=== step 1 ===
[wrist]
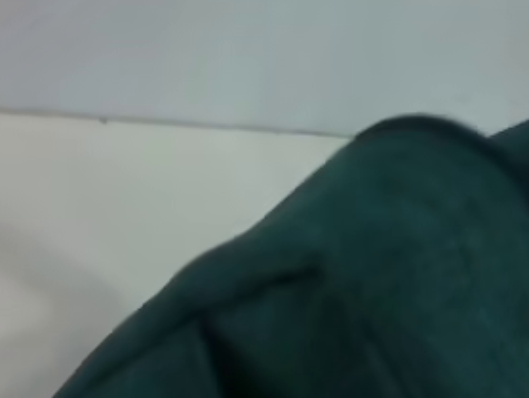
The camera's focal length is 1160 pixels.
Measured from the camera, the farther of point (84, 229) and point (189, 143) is point (189, 143).
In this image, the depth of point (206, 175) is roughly 51.8 cm.
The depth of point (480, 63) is 65.5 cm.
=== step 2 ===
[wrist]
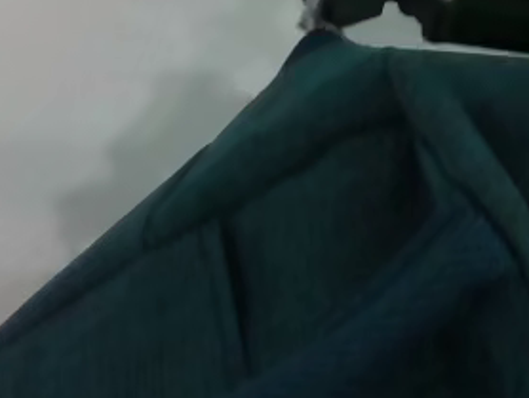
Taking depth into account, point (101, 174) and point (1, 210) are 3.6 cm apart.
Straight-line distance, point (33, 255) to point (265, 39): 12.9 cm.
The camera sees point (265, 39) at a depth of 44.6 cm.
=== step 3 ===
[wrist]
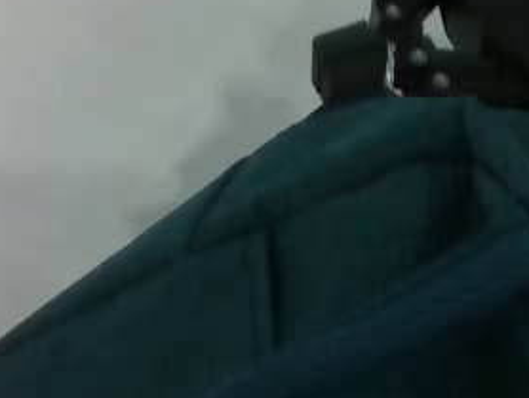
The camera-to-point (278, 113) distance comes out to 43.8 cm.
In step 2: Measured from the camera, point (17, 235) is 37.9 cm away.
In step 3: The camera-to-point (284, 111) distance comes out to 43.9 cm.
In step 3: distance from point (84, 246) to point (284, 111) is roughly 9.7 cm
